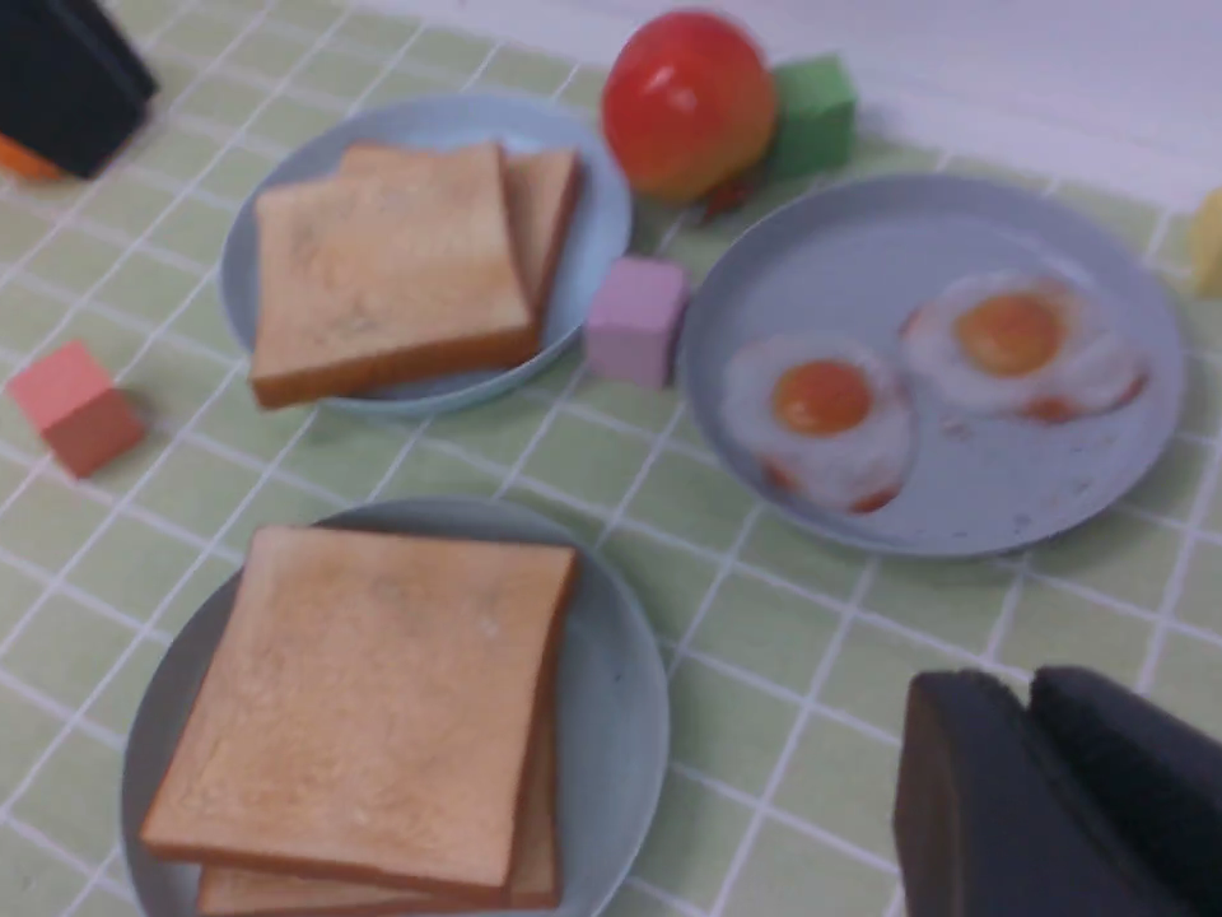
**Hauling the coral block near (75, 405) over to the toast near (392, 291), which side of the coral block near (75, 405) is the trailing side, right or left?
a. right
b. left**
b. left

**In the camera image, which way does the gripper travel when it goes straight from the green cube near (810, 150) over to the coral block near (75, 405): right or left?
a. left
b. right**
a. left

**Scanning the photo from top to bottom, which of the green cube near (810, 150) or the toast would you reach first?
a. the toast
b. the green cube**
b. the green cube

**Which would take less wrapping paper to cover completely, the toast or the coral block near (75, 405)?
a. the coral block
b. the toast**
a. the coral block

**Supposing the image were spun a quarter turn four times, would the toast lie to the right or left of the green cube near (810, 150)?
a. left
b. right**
a. left

